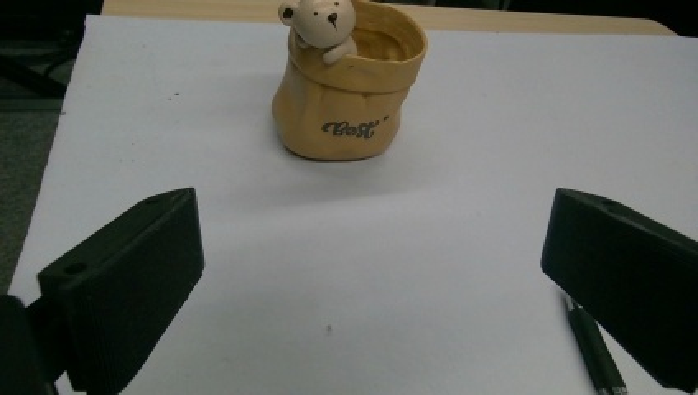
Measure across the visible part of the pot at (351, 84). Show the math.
Real span ≈ 7.4 cm
Edges: (284, 76), (412, 85)
Span in pixels = sqrt((412 - 284)^2 + (85 - 76)^2) = 128 px
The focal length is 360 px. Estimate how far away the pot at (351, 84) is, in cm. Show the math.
Distance = focal length * real span / span in pixels = 360 * 7.4 / 128 = 20.8 cm
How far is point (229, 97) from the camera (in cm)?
26.0
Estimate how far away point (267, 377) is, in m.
0.15
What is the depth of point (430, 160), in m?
0.26
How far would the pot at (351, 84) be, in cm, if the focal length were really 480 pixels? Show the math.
Distance = focal length * real span / span in pixels = 480 * 7.4 / 128 = 27.8 cm
